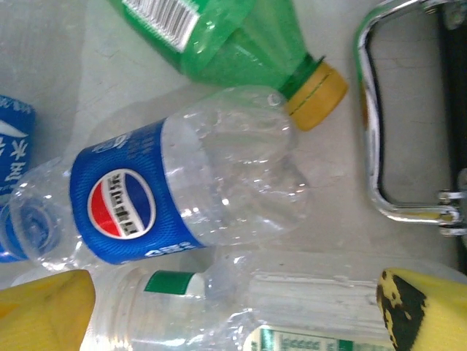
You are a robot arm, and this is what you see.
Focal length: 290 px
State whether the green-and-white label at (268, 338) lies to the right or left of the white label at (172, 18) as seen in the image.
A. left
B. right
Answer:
B
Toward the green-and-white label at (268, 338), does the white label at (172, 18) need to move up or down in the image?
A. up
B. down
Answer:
B
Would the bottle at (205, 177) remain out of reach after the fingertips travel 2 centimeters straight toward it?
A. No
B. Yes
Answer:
B
